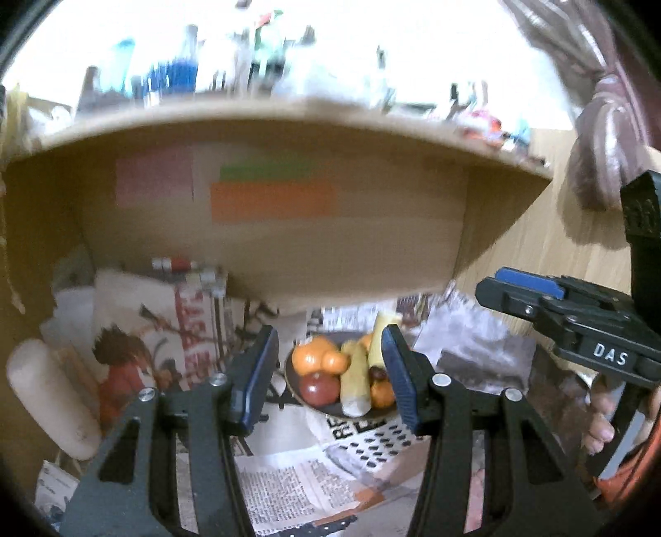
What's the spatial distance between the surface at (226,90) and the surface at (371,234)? 36.1 cm
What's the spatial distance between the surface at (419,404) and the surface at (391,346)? 3.4 cm
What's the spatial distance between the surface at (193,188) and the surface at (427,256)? 47.5 cm
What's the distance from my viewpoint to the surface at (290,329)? 42.6 cm
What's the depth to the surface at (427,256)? 52.7 cm
